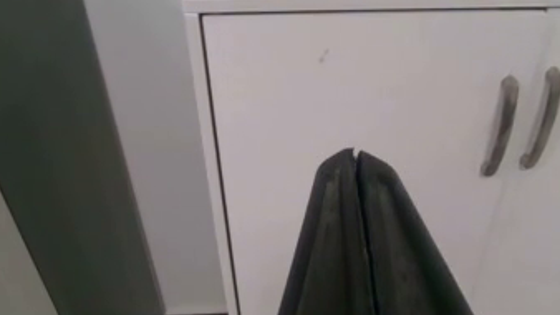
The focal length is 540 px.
Depth reading at the spot at (171, 307)? Use a full sentence. The spot at (171, 307) has a depth from the camera of 102.2 centimetres.
the depth at the spot at (12, 208)? Use a full sentence. From where the picture was taken, the spot at (12, 208) is about 49.2 centimetres away.
closer one? the spot at (535, 305) / the spot at (226, 138)
Use a full sentence. The nearer to the camera, of the spot at (535, 305) and the spot at (226, 138), is the spot at (226, 138).
How far is the spot at (146, 196) from me, looking through this camera? Use a full sentence. The spot at (146, 196) sits 85.8 centimetres from the camera.
Is the spot at (454, 58) set back farther from the camera than the spot at (40, 174)? True or false? False.
